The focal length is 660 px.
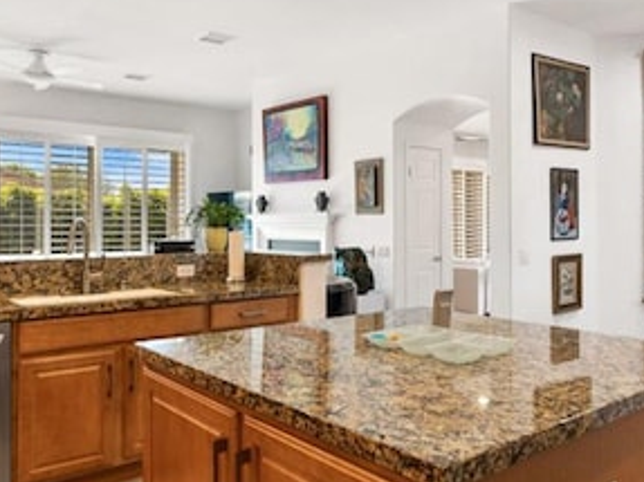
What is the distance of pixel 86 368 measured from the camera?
3.09m

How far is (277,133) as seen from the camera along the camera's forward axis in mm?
7049

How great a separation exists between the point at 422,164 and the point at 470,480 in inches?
203

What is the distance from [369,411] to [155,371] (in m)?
0.84

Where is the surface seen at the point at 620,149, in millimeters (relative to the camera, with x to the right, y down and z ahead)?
(2634, -813, 5622)

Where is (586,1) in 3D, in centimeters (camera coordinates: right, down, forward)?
(193, -175, 465)

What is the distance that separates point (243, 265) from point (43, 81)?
3.28 meters

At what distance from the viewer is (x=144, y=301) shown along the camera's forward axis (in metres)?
3.21

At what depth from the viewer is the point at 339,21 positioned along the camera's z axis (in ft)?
17.4

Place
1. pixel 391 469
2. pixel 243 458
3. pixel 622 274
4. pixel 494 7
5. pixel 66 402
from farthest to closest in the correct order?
1. pixel 622 274
2. pixel 494 7
3. pixel 66 402
4. pixel 243 458
5. pixel 391 469

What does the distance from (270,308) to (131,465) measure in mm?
1029

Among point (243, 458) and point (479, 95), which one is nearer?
point (243, 458)

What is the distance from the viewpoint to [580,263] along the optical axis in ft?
17.9

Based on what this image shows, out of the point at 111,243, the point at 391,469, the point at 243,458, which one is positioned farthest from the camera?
the point at 111,243

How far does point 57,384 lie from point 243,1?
3.06 metres

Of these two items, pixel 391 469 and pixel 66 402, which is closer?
pixel 391 469

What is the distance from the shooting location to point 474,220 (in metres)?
8.76

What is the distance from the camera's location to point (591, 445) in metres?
1.30

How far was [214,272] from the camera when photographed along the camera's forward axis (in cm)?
416

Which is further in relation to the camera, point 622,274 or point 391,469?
point 622,274

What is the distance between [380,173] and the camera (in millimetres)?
5852

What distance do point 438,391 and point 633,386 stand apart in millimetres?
434

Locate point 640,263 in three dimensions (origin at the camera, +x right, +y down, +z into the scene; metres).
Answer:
(2.84, 0.20, 5.68)
